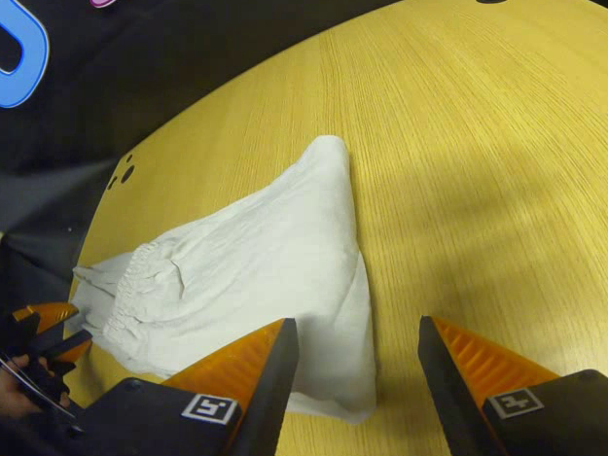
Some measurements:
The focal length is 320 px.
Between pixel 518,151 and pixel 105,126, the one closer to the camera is pixel 518,151.
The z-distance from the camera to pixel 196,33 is 17.0 inches.
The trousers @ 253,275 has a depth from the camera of 9.1 inches.
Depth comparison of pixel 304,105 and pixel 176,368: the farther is pixel 304,105.
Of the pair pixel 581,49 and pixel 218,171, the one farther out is pixel 218,171.
